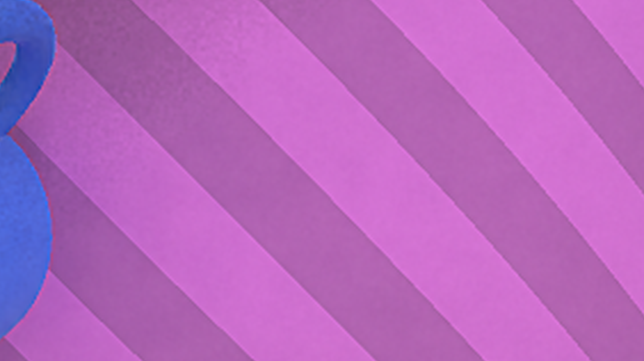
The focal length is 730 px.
(1) In three-dimensional space, how far apart are pixel (549, 131) and pixel (17, 103) in cm? Return JSON.
Solution: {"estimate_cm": 15.7}
(2) How far does pixel (524, 156) lie from the point of view of this shot in cm? Return JSON.
Solution: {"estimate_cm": 22.3}
(3) Measure how far pixel (524, 156) and pixel (131, 353) are from each other. Answer in cm. Return JSON.
Solution: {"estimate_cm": 13.5}
(4) Say whether pixel (549, 131) is located less than 50 cm from the camera that shot this. Return JSON.
Solution: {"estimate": true}
(5) Distance of pixel (131, 353) from the lens in cm? Return JSON.
Solution: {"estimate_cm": 21.1}
(6) distance from camera to pixel (17, 103) in cm? Return JSON.
Solution: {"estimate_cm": 17.6}
(7) Depth to pixel (407, 225), please. Answer in cm. Return JSON.
Solution: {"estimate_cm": 21.9}
